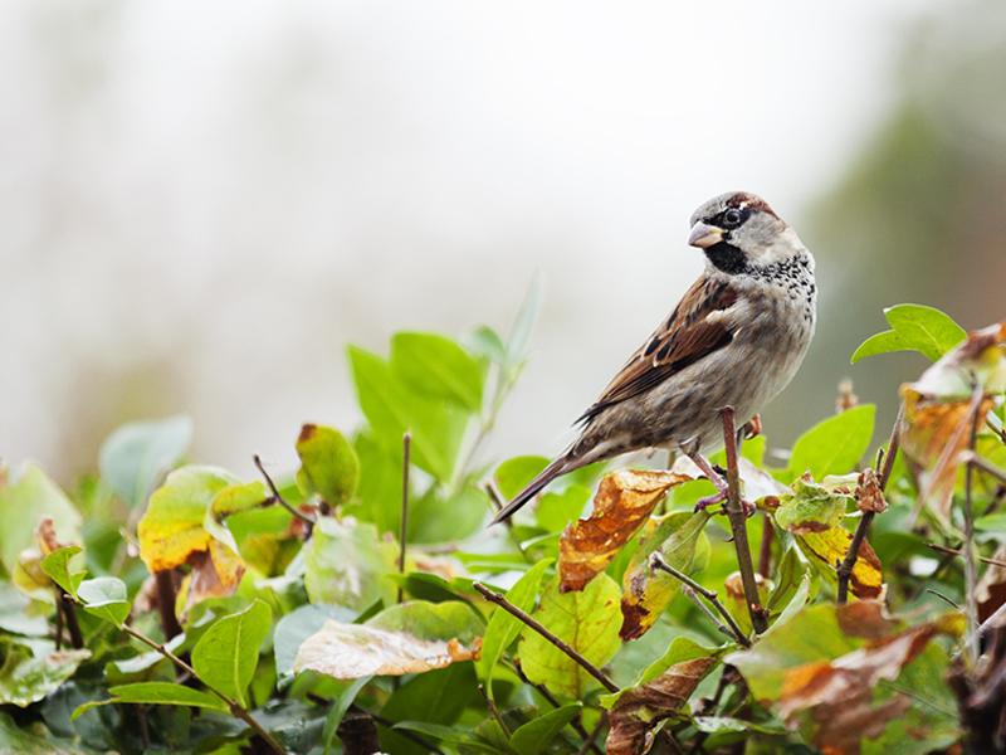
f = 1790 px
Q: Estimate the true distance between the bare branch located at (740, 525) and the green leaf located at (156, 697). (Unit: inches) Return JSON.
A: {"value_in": 8.3}
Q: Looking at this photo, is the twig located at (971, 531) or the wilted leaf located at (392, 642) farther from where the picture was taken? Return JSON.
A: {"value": "wilted leaf"}
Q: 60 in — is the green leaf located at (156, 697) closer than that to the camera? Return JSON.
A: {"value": true}
